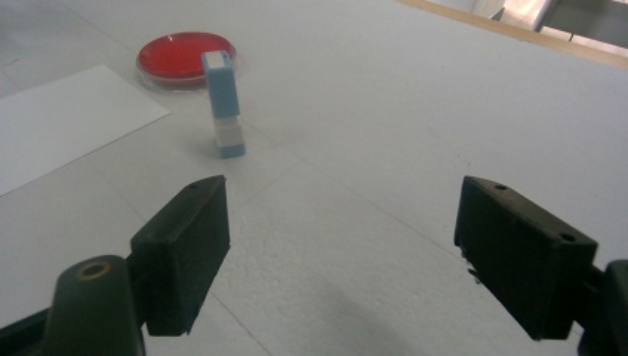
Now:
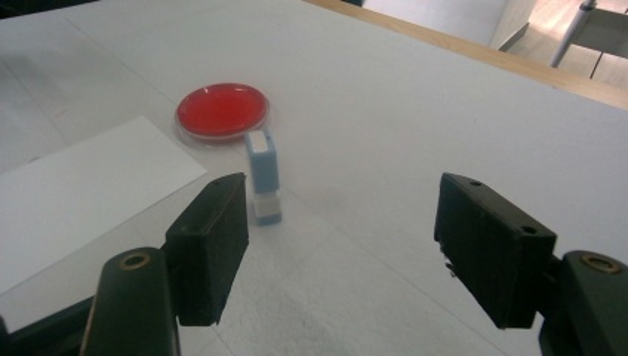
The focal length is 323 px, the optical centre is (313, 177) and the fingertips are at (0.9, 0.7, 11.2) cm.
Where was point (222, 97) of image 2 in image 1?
[187, 44]
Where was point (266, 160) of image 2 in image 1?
[221, 77]
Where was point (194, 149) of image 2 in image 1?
[157, 93]
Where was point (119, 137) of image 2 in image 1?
[76, 83]
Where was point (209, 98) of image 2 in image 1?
[173, 45]
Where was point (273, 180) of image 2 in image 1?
[232, 103]
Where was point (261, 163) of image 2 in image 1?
[218, 81]
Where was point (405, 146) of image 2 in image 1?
[374, 89]
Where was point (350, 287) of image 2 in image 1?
[314, 209]
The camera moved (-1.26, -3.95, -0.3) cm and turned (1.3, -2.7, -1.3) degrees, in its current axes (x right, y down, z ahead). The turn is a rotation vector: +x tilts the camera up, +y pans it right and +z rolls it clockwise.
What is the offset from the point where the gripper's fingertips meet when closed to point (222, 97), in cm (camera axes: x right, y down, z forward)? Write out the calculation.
Same point in image 1: (187, 44)
Lens distortion: small
Corrected for the turn = (187, 44) rotated by (-1.3, 2.7, 1.3) degrees = (208, 52)
Parallax in y = 52 − 97 = -45 px
Pixels from centre = 52 − 177 = -125 px
Depth = (focal length × move down − pixels from centre × move ahead) ÷ parallax = (323 × (-3.95) − (-125) × (-0.3)) ÷ (-45) = (-1275.85 − 37.5) ÷ (-45) = -1313.35 ÷ (-45) = 29.2 cm
Right of the camera = (x − centre x) × depth ÷ focal length = (222 − 313) × 29.2 ÷ 323 = -8.2 cm
Down from the camera = (y − centre y) × depth ÷ focal length = (97 − 177) × 29.2 ÷ 323 = -7.2 cm
From the fingertips = (right, down, depth) − fingertips = (-8.2, -7.2, 29.2) − (0.9, 0.7, 11.2) = (-9.1, -7.9, 18.0) cm
If I closed now, would that point be between the fingertips? no
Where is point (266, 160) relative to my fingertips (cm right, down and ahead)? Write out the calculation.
Same point in image 1: (221, 77)
Lens distortion: small
Corrected for the turn = (221, 77) rotated by (-1.3, 2.7, 1.3) degrees = (240, 84)
Parallax in y = 84 − 160 = -76 px
Pixels from centre = 84 − 177 = -93 px
Depth = (focal length × move down − pixels from centre × move ahead) ÷ parallax = (323 × (-3.95) − (-93) × (-0.3)) ÷ (-76) = (-1275.85 − 27.9) ÷ (-76) = -1303.75 ÷ (-76) = 17.2 cm
Right of the camera = (x − centre x) × depth ÷ focal length = (266 − 313) × 17.2 ÷ 323 = -2.5 cm
Down from the camera = (y − centre y) × depth ÷ focal length = (160 − 177) × 17.2 ÷ 323 = -0.9 cm
From the fingertips = (right, down, depth) − fingertips = (-2.5, -0.9, 17.2) − (0.9, 0.7, 11.2) = (-3.4, -1.6, 6.0) cm
If I closed now, would that point be between the fingertips? no
